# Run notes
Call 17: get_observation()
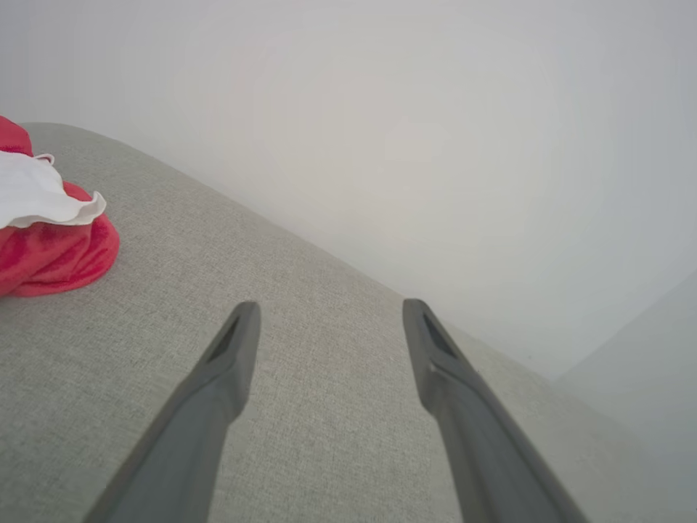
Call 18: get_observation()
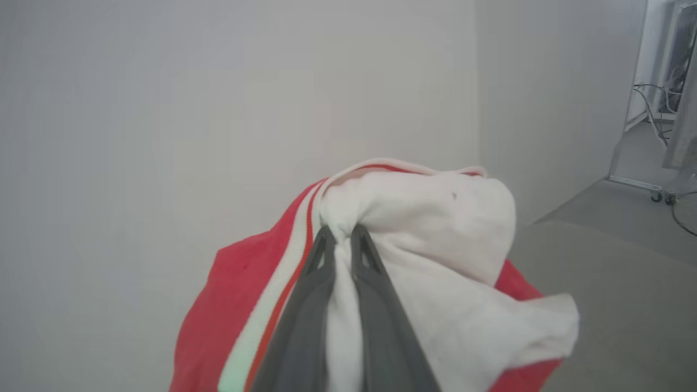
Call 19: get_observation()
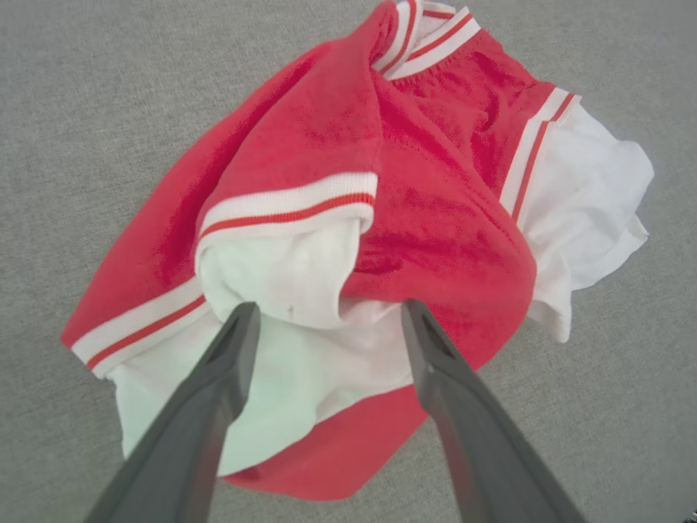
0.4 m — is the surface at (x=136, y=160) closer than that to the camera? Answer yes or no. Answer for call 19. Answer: yes
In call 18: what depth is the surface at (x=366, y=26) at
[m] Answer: 0.382 m from the camera.
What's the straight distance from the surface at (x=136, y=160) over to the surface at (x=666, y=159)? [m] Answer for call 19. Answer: approx 0.352 m
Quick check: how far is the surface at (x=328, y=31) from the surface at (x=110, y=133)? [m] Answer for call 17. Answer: ~0.346 m
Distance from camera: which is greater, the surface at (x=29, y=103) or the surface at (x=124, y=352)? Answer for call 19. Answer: It's the surface at (x=29, y=103).
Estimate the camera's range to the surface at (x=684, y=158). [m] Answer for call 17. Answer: Maybe 0.528 m.
